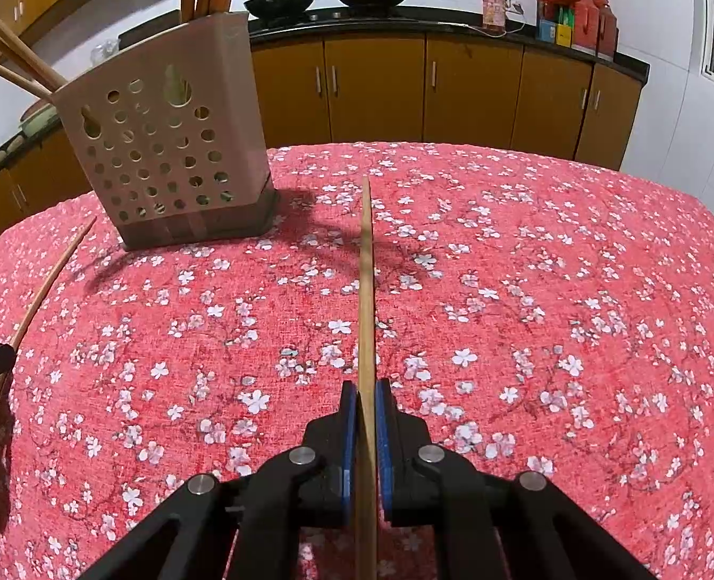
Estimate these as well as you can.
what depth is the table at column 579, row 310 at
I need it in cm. 15.5 centimeters
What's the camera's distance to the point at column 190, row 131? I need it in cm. 15.5 centimeters
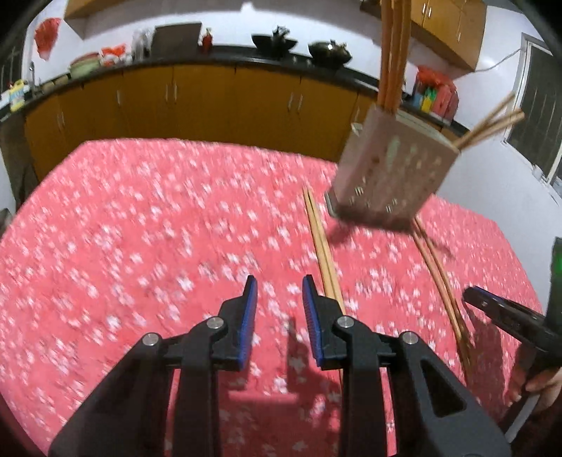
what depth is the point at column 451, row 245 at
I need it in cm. 29.5 centimeters
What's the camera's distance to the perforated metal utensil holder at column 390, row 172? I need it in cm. 21.5 centimeters
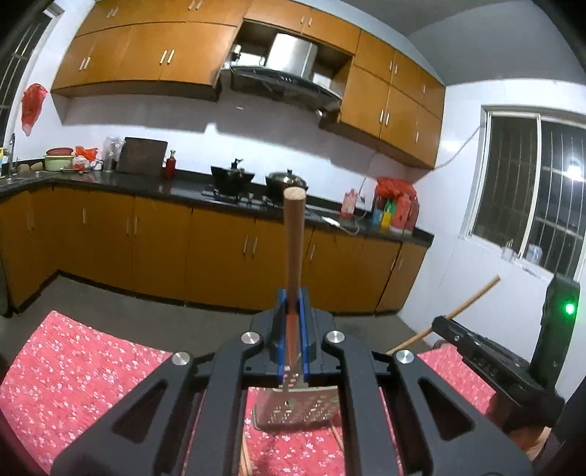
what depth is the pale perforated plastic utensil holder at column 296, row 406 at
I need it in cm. 24.6 centimeters
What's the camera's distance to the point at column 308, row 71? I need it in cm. 133.9 centimeters
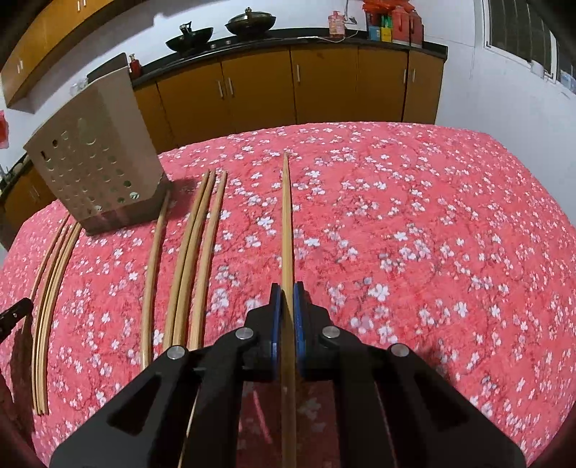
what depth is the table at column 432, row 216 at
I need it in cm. 16.5 centimeters
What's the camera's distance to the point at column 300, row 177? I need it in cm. 21.1 centimeters
